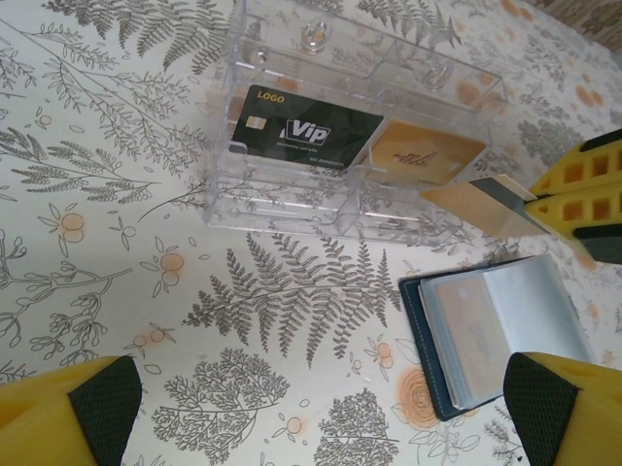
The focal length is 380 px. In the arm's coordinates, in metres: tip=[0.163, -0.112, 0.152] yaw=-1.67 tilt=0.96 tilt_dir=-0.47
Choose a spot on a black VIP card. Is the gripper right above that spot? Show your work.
Black VIP card: pixel (282, 125)
Where the gripper would land: (205, 388)
Offset right in the picture ≈ 0.020 m
Offset up in the picture ≈ 0.147 m
Picture right, in the arm's axes = (cos(yaw), sin(yaw)) = (cos(-1.67), sin(-1.67)) = (-0.099, -0.995)
Picture up, in the arm's axes = (-sin(yaw), cos(yaw)) = (0.995, -0.099)
Move = offset right * picture right + offset up * picture up = 0.020 * (-0.099, -0.995) + 0.147 * (0.995, -0.099) = (0.144, -0.034) m
Target = tip + move = (0.163, -0.112) + (0.144, -0.034) = (0.307, -0.146) m
Length of the move = sqrt(0.144^2 + (-0.034)^2) = 0.148 m
Lined up (within 0.02 m)? 0.148 >= 0.02, so no
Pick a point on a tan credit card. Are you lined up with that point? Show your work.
Tan credit card: pixel (415, 154)
Where the gripper would land: (205, 388)
Offset right in the picture ≈ 0.122 m
Offset up in the picture ≈ 0.156 m
Picture right, in the arm's axes = (cos(yaw), sin(yaw)) = (cos(-1.67), sin(-1.67)) = (-0.099, -0.995)
Picture up, in the arm's axes = (-sin(yaw), cos(yaw)) = (0.995, -0.099)
Move = offset right * picture right + offset up * picture up = 0.122 * (-0.099, -0.995) + 0.156 * (0.995, -0.099) = (0.143, -0.137) m
Target = tip + move = (0.163, -0.112) + (0.143, -0.137) = (0.306, -0.249) m
Length of the move = sqrt(0.143^2 + (-0.137)^2) = 0.198 m
Lined up (within 0.02 m)? 0.198 >= 0.02, so no
